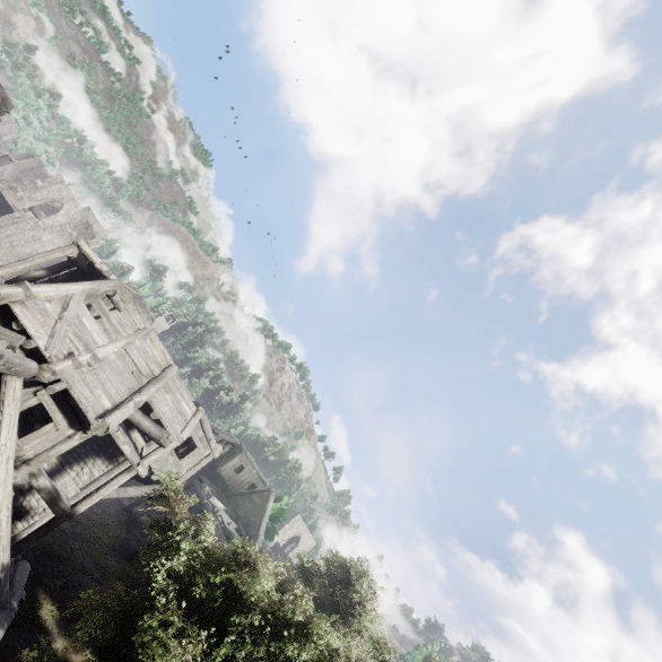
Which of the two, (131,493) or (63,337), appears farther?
(131,493)

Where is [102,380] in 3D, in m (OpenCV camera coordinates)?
(-7.90, 1.70, 12.16)

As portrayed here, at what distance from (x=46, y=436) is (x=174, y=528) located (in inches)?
220

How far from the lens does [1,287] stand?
996 centimetres

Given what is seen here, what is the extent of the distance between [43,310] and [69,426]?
3.76 m

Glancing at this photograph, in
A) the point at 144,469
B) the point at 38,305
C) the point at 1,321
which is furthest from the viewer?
the point at 144,469

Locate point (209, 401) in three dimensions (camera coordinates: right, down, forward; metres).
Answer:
(-27.02, 15.58, 78.16)

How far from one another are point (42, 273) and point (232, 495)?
1995cm

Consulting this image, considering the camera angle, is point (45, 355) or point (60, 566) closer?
point (45, 355)

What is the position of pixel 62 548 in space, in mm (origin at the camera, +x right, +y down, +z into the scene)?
(-12735, 10272, 16546)

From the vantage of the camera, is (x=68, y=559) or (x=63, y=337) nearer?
(x=63, y=337)

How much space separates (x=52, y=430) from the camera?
35.7 feet

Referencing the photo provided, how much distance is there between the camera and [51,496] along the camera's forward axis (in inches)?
497

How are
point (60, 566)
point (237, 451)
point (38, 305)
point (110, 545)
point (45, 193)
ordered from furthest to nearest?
point (45, 193)
point (237, 451)
point (110, 545)
point (60, 566)
point (38, 305)

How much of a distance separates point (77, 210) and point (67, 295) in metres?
36.8

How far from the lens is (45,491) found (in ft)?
41.2

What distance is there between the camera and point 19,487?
1390cm

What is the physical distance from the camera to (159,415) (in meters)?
14.2

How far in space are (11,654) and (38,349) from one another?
989cm

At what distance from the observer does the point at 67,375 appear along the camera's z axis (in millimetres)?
10736

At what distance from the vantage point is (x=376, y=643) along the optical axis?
9.45 m

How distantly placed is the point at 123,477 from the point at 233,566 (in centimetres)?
844

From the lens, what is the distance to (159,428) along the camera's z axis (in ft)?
47.6
